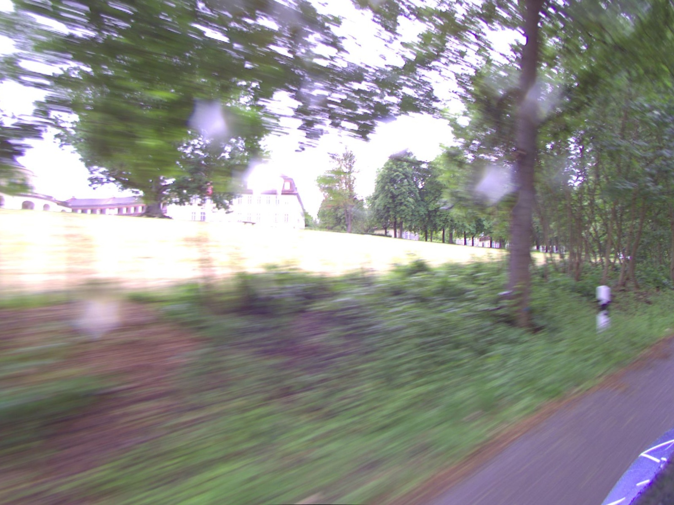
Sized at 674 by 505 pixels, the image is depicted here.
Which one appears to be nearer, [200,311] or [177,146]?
[200,311]

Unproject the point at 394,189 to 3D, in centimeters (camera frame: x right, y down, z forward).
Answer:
(989, -1039, 7215)

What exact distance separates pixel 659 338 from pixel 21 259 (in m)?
14.9

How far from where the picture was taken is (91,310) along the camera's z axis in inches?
198

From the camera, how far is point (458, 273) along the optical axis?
999 cm

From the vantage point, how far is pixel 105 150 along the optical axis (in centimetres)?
691

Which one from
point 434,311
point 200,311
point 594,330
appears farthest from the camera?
point 594,330

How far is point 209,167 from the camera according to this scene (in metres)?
6.92

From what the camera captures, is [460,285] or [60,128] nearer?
[60,128]

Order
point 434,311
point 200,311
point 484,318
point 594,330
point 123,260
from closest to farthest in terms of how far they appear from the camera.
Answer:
point 200,311, point 434,311, point 484,318, point 594,330, point 123,260

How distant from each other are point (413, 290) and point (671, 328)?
18.2ft

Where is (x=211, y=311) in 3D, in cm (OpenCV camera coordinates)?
(-183, 83, 604)

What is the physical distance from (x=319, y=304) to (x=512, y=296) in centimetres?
387

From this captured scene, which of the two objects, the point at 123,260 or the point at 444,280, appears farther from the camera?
the point at 123,260

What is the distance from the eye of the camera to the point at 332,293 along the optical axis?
26.0 ft

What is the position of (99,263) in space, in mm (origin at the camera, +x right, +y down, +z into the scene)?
(-6428, 293, 11068)

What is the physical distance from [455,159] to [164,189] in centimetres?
5068

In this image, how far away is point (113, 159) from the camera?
7.09 meters

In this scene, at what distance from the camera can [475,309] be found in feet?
26.5

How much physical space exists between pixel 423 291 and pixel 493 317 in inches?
50.8

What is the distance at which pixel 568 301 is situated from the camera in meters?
9.58

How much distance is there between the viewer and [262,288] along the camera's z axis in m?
6.34

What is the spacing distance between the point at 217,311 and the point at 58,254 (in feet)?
29.7
